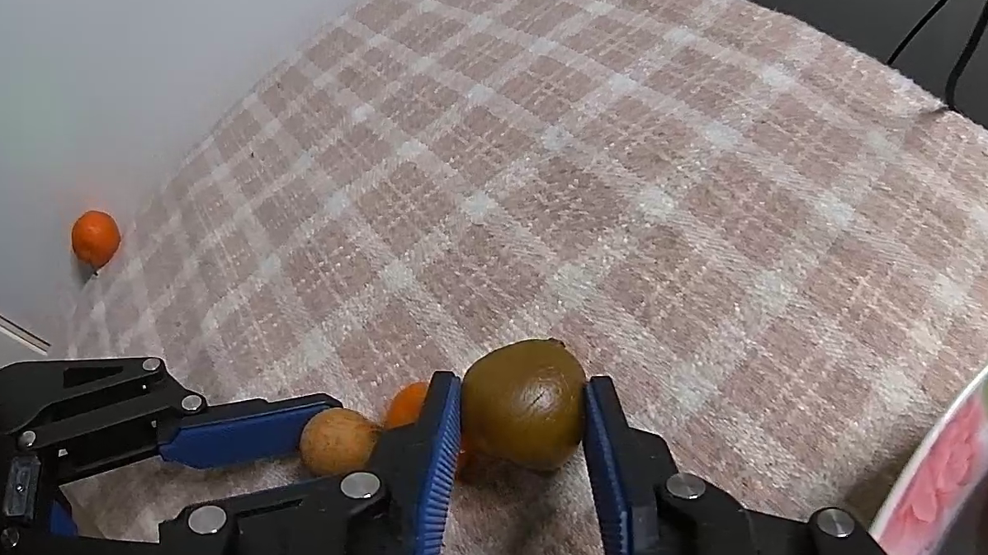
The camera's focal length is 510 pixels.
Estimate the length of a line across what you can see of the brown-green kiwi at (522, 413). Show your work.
Physical size ~ 3.1 cm
Edge pixels: (520, 466), (526, 340)
Size in the image = sqrt((526 - 520)**2 + (466 - 340)**2) = 126 px
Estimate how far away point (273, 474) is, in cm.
14.9
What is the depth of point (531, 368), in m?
0.117
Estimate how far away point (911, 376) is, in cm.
11.0
